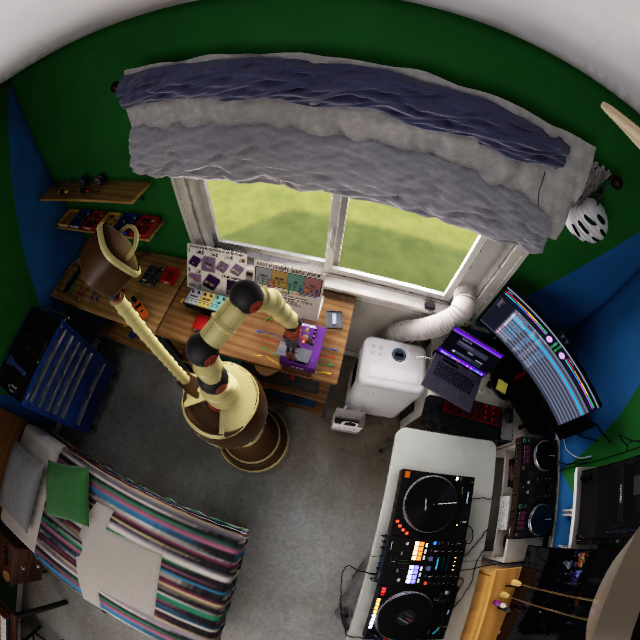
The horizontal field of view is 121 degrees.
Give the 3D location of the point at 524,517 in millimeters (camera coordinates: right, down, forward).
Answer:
(1175, 1135, 1207)

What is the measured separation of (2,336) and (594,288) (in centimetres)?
396.7

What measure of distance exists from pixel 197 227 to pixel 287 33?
124.6 cm

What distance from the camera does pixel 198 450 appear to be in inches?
84.61

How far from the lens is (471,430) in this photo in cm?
162.5

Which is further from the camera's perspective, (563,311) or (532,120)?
(563,311)

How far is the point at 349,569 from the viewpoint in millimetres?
1735

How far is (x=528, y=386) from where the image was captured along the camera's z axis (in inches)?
66.82

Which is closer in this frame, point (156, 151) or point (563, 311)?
point (156, 151)

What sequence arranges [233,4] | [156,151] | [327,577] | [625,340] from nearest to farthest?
[233,4], [156,151], [625,340], [327,577]

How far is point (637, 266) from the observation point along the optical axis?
3.343 feet

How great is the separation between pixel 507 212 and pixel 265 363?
54.58 inches

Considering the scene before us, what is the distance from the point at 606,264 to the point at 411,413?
5.536 ft

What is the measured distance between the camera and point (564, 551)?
2.663 ft

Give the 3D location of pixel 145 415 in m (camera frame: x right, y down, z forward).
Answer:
(-1.508, 0.825, 2.244)

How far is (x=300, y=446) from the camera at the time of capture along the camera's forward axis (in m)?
2.24

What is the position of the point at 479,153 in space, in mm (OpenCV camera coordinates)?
(544, -568, 831)

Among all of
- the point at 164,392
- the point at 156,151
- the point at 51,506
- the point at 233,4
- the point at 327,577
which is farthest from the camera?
the point at 164,392

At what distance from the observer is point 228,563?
1.32 m

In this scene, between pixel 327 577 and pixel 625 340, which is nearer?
pixel 625 340

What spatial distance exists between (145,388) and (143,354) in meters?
0.35

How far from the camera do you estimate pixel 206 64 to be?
0.74m

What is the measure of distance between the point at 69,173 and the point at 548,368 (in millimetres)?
3260
